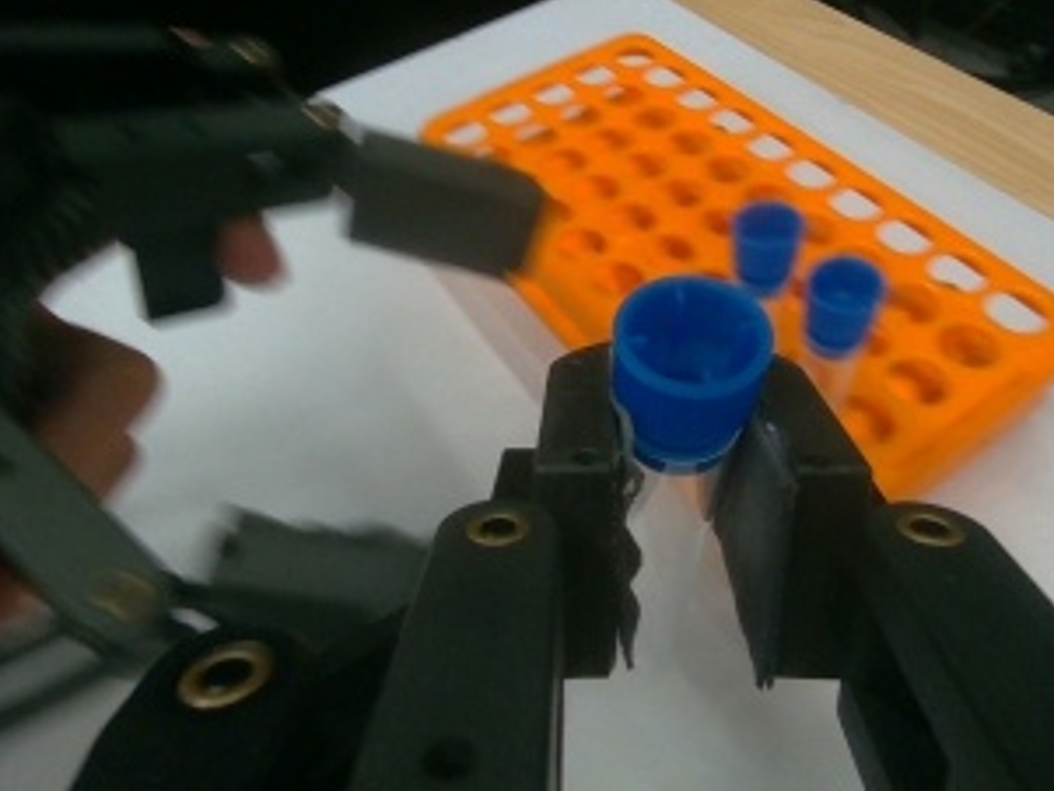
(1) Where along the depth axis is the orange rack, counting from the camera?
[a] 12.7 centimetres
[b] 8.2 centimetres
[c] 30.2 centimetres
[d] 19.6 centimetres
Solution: c
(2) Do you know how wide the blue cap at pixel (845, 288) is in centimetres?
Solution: 1.4 centimetres
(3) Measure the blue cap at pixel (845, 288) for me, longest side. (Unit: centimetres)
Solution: 2.0 centimetres
